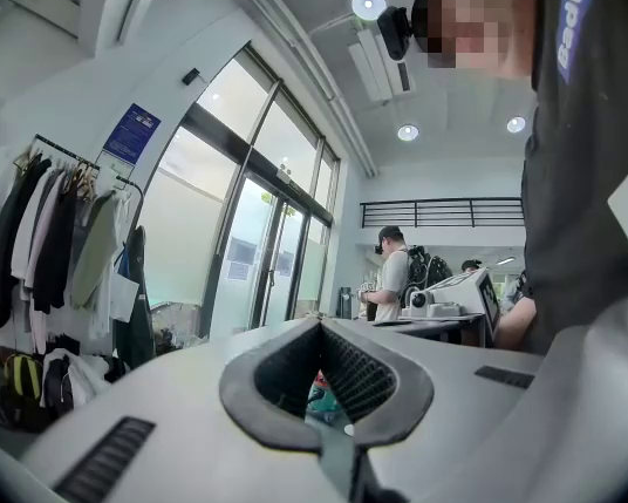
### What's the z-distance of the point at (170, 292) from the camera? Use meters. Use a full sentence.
Relative to the camera, the point at (170, 292) sits at a depth of 1.574 m.

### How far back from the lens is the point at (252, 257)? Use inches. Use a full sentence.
Looking through the camera, the point at (252, 257) is about 96.9 in away.

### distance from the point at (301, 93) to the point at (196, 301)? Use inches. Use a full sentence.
The point at (301, 93) and the point at (196, 301) sit about 151.3 in from each other.

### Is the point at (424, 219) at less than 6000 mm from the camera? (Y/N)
Y

